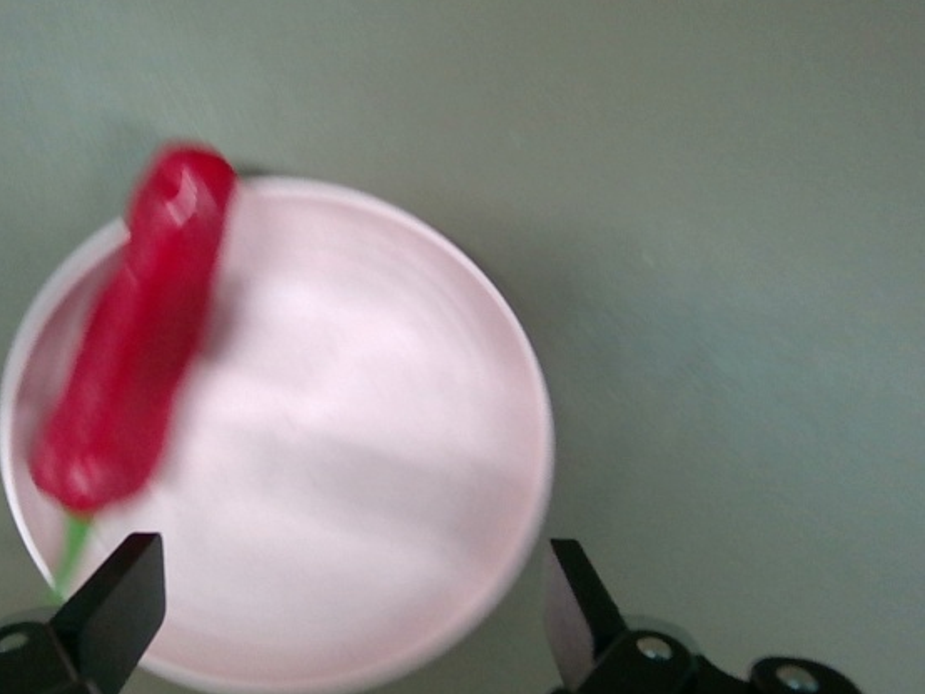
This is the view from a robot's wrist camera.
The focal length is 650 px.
Shift the hand to face the chili: how much over and up or down? No need to be exact. Answer in a sentence. Answer: To aim the arm at the chili, jog it 70 millimetres to the left and 53 millimetres up.
wrist cam: the plate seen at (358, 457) above or below the jaws' center line, how far
No need to be exact. Answer in a sentence. Answer: The TCP, moving up or down in the tool frame to center on the plate, needs to go 4 millimetres up.
What's the forward offset of the plate from the fingertips along the tool axis? No need to be exact. Answer in a sentence. Answer: The approach-axis offset between the TCP and the plate is 94 millimetres.
With 110 millimetres more along my pointing direction, would I still be short of the chili? Answer: no
